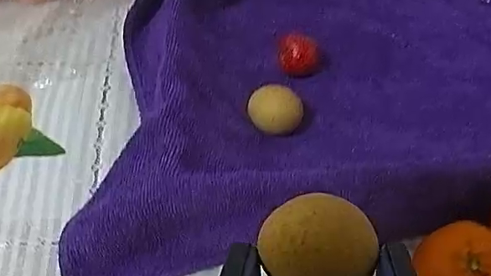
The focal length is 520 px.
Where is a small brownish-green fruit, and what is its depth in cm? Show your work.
Location: (276, 108)
Edge pixels: (246, 110), (304, 110)
Apparent size = 304 - 246 = 58 px
True size ≈ 2.7 cm
Distance from the camera = focal length · true size / apparent size = 520 · 2.7 / 58 = 24.2 cm
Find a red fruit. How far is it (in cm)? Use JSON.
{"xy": [298, 54], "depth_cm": 26.7}
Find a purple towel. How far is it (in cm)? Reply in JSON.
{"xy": [410, 83], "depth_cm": 28.5}
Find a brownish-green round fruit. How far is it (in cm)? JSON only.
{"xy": [317, 248], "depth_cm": 11.1}
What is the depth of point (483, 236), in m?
0.185
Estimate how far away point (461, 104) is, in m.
0.277
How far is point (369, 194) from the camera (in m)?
0.197
